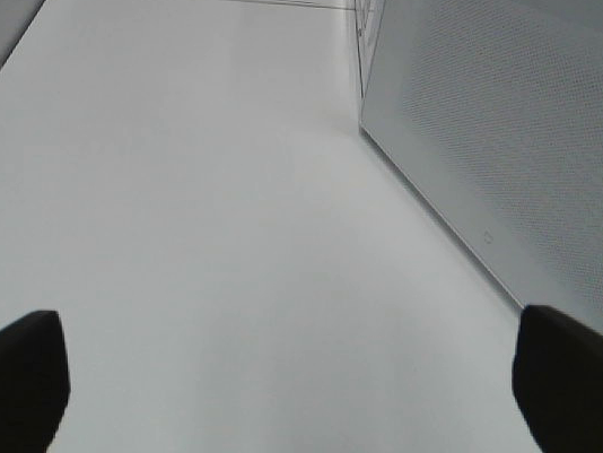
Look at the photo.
| range to the point at [573, 347] | 0.10 meters |
| the point at [369, 179] z-depth | 0.44 meters |
| the point at [84, 87] to the point at [66, 46] straight line | 0.07 meters |
| depth reading for the point at [84, 87] | 0.49 meters |
